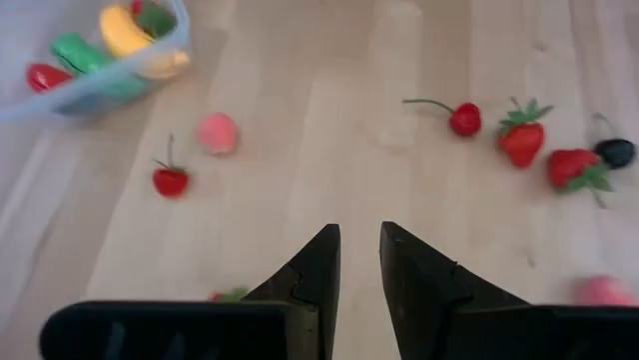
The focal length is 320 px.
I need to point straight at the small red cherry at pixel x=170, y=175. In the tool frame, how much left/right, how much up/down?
left 129 millimetres; down 24 millimetres
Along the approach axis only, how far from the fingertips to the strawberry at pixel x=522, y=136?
143 millimetres
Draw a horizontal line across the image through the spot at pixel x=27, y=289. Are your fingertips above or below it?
above
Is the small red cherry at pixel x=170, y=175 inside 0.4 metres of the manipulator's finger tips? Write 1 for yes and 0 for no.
1
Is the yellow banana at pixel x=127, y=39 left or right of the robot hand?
left
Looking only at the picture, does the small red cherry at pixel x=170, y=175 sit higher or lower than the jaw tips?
higher
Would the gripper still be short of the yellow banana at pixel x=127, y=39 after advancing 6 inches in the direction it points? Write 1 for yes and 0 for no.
1
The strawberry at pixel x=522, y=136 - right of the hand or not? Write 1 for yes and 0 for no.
1
